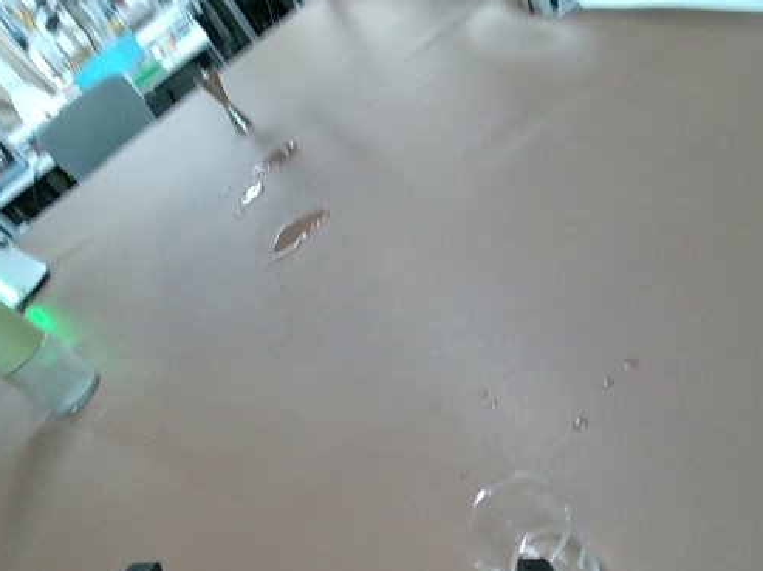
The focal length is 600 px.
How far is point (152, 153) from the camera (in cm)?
147.3
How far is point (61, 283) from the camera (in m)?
1.146
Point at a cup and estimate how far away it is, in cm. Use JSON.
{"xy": [522, 517], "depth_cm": 33.1}
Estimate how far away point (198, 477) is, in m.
0.510
